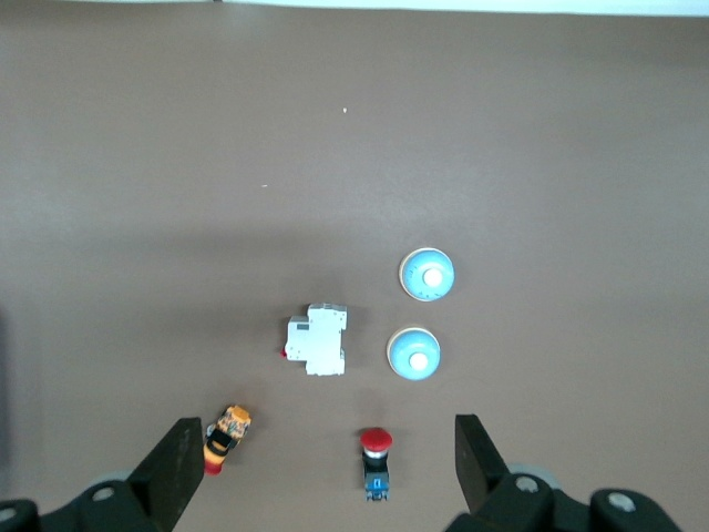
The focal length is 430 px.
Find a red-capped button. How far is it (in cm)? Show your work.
Pixel: (374, 440)
Opposite edges: (360, 440), (392, 440)
Apparent span = 392 − 360 = 32 px
Physical span ≈ 3.9 cm
Depth = focal length × physical span / apparent span = 430 × 3.9 / 32 = 52.4 cm
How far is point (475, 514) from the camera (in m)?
0.089
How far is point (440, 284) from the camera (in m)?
0.483
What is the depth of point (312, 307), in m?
0.499
